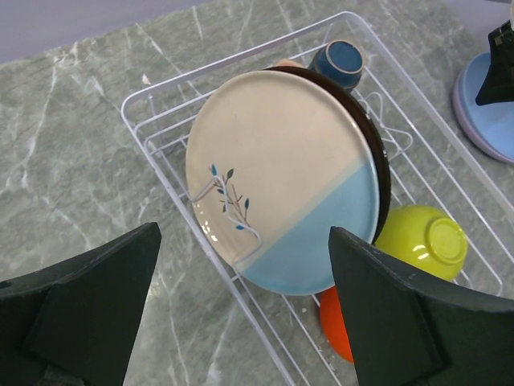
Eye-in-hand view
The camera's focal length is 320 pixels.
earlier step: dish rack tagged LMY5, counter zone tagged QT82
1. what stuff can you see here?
dish rack, plates, cups, marbled counter, gripper
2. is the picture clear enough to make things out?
yeah, it's a bit soft but evenly lit and easy to make out.
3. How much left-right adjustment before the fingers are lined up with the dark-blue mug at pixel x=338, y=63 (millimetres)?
Right: 98 mm
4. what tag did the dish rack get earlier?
LMY5
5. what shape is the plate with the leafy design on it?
it's round, though it looks a bit oval from this angle.
